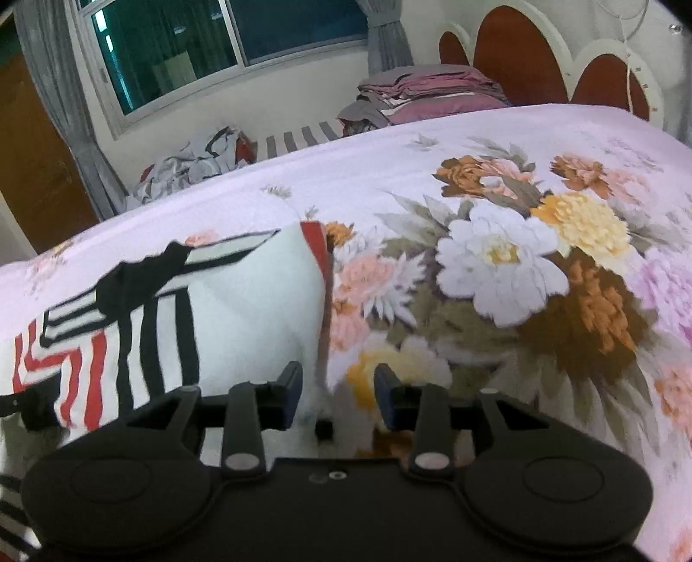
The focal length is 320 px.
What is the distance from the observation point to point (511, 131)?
427 mm

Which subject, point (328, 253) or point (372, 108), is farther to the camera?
point (372, 108)

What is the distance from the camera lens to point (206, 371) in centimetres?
22.0

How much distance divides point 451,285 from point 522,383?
3.85 inches

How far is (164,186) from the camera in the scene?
1.16m

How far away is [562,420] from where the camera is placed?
0.15 meters

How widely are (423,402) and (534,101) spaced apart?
4.461 ft

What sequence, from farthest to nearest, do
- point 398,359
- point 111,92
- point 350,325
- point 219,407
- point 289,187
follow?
point 111,92
point 289,187
point 350,325
point 398,359
point 219,407

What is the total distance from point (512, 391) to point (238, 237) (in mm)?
307

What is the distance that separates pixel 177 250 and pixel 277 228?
129 millimetres

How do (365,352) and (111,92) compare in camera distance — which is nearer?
(365,352)

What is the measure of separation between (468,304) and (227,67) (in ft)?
6.35

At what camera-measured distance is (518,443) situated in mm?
57

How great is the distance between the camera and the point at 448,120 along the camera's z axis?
499mm

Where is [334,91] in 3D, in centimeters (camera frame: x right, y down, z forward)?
(-2.4, -116.4, 159.9)

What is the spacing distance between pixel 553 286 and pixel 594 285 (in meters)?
0.04

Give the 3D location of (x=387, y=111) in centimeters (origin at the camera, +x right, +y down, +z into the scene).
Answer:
(15.6, -58.9, 91.8)

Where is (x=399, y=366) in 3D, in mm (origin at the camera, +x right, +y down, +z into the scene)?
(40, 48, 206)

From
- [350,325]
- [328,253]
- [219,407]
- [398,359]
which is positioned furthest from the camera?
[328,253]

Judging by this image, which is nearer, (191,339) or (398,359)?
(398,359)

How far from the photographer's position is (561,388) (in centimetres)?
16.2

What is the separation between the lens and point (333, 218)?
1.144ft

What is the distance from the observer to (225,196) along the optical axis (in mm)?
452
